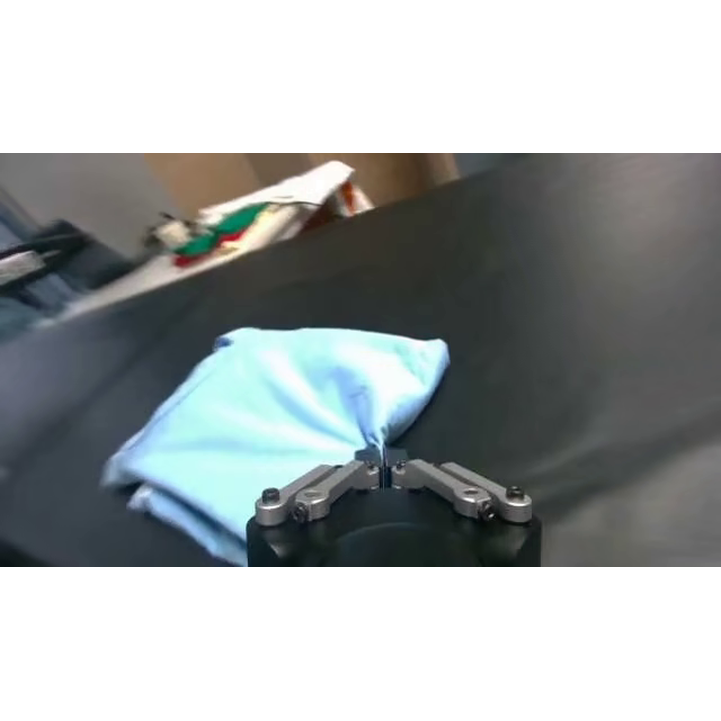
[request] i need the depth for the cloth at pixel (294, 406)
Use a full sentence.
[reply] In camera coordinates, the cloth at pixel (294, 406) has a depth of 26.1 cm.
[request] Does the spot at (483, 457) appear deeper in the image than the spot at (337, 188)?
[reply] no
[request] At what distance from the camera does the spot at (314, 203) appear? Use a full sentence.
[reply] The distance between the lens and the spot at (314, 203) is 101.0 cm.
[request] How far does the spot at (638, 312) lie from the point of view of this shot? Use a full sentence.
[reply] Relative to the camera, the spot at (638, 312) sits at a depth of 22.5 cm.
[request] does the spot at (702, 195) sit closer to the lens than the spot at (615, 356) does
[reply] no
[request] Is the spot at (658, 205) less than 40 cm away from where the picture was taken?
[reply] yes
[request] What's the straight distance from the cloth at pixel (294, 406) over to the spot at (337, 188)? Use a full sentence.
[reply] The Euclidean distance from the cloth at pixel (294, 406) to the spot at (337, 188) measures 111.1 cm.
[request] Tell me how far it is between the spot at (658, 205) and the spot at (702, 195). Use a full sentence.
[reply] Taking depth into account, the spot at (658, 205) and the spot at (702, 195) are 2.5 cm apart.
